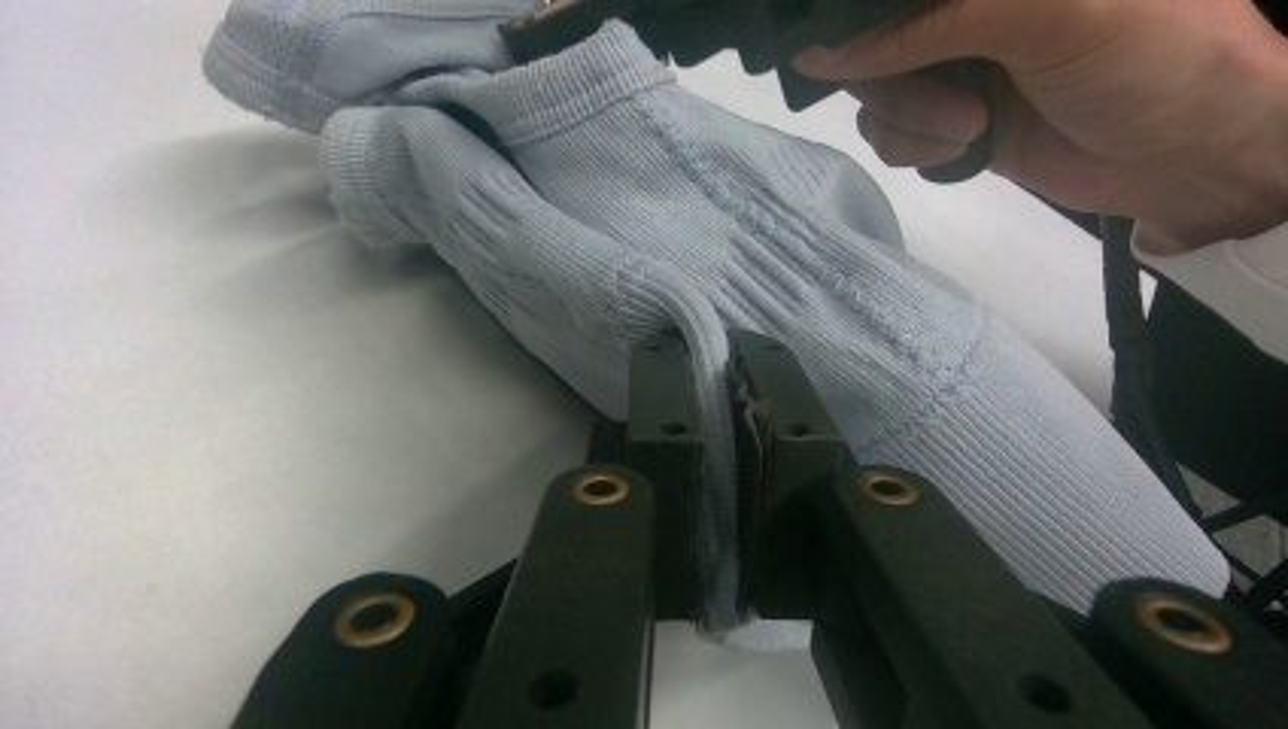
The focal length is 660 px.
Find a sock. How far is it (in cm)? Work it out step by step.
Pixel: (305, 56)
Endpoints: (205, 66), (502, 66)
Size in the image = 502 - 205 = 297 px
Actual size: about 7.7 cm
Distance = focal length * actual size / size in the image = 660 * 7.7 / 297 = 17.1 cm
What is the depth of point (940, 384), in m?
0.117
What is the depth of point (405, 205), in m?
0.174
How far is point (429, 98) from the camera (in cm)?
17.1
